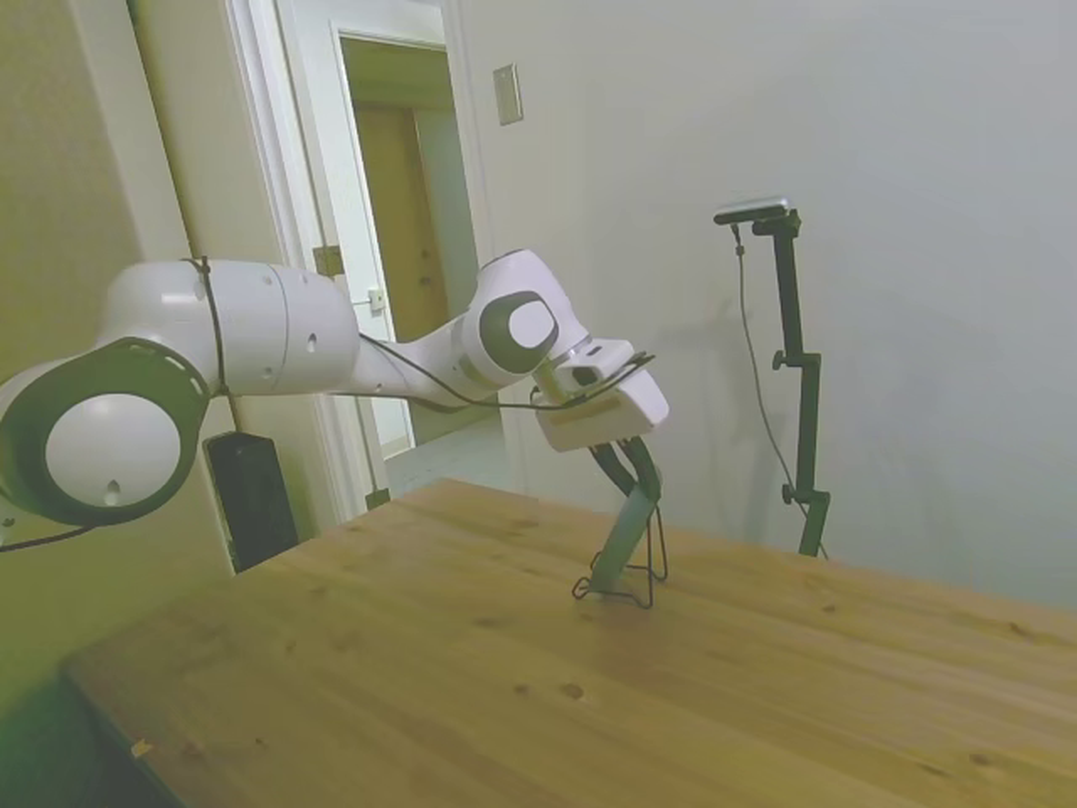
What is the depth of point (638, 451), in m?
0.800
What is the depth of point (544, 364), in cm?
77.2
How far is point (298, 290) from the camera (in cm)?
53.0
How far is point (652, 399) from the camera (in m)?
0.742
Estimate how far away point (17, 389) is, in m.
0.407
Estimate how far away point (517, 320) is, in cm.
69.6
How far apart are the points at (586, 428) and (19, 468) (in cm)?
57.3
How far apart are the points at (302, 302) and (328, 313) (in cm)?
2.4
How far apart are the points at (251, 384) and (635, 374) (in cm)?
40.2
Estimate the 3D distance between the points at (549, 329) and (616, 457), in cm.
21.7
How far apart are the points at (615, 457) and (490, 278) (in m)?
0.281
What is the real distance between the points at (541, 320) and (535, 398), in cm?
18.8
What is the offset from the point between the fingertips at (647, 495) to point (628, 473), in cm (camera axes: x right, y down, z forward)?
-2.2, -2.7, 1.3
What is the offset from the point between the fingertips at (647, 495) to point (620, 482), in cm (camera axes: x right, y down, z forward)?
-3.4, -1.7, 0.5
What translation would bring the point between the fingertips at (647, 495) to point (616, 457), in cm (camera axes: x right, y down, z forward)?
-3.8, -4.9, 0.7
